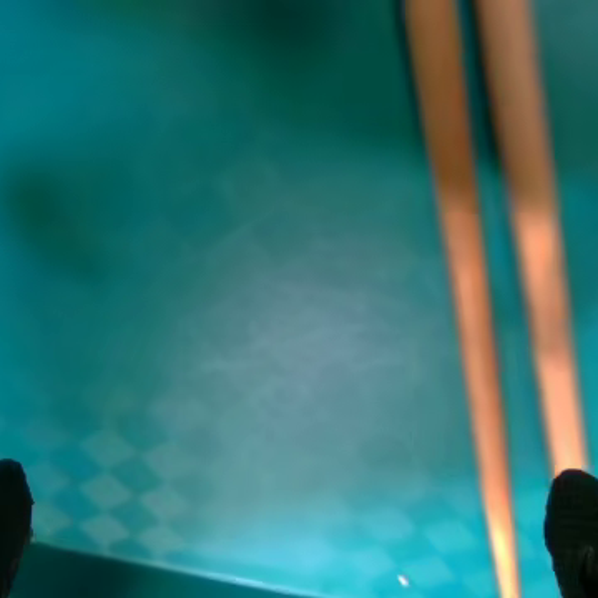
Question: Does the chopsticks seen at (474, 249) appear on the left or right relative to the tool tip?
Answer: Right.

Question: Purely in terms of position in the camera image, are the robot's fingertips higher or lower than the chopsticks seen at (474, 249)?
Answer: Lower.

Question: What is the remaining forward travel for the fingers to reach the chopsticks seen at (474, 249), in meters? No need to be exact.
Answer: Roughly 0.03m.

